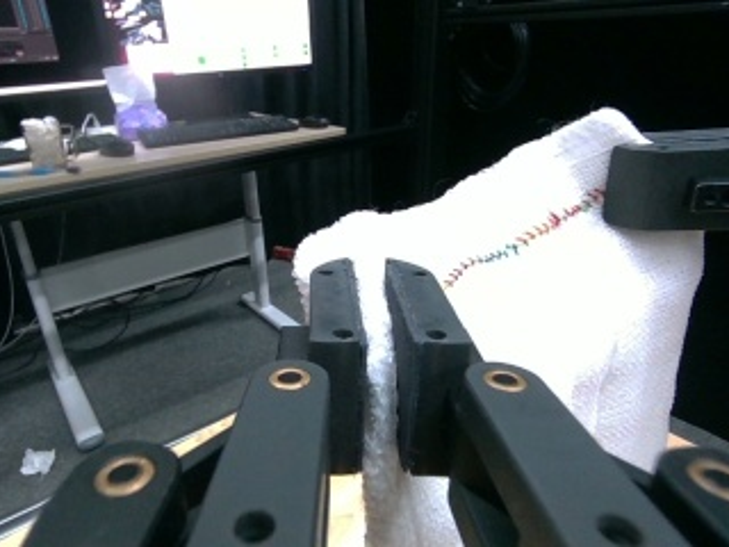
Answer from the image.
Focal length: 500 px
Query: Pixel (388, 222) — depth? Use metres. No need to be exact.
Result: 0.12 m
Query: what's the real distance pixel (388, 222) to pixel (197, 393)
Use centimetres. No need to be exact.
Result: 150 cm
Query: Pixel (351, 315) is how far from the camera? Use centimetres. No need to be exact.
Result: 8 cm
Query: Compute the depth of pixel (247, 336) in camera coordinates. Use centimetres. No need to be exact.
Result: 177 cm
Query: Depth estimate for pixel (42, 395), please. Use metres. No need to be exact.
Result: 1.45 m
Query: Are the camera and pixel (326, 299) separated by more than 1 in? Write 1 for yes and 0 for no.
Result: 1
